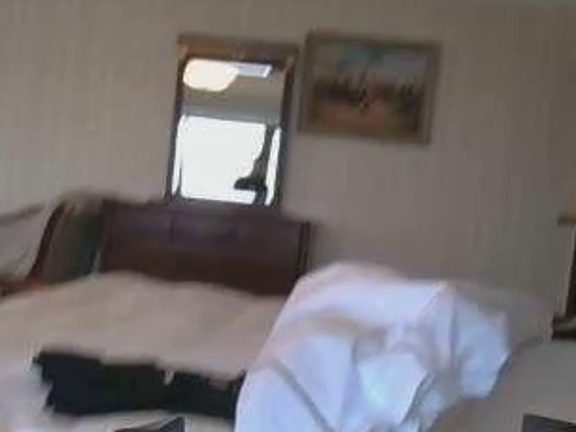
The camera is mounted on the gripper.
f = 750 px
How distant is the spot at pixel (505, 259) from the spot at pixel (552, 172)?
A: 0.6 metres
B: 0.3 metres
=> A
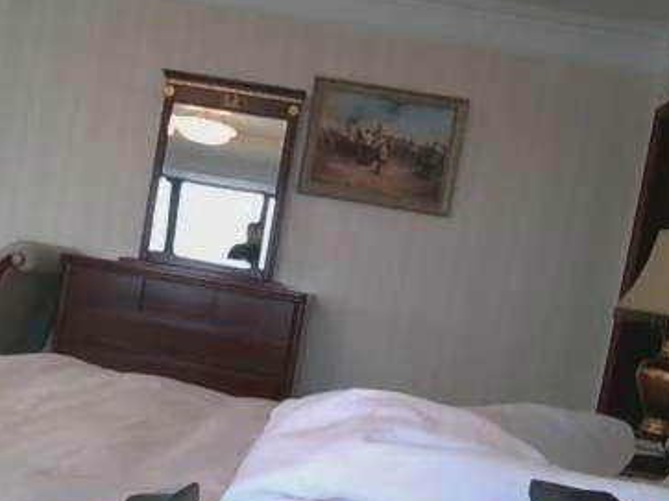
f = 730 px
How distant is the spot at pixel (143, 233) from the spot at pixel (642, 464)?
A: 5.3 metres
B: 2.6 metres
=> B
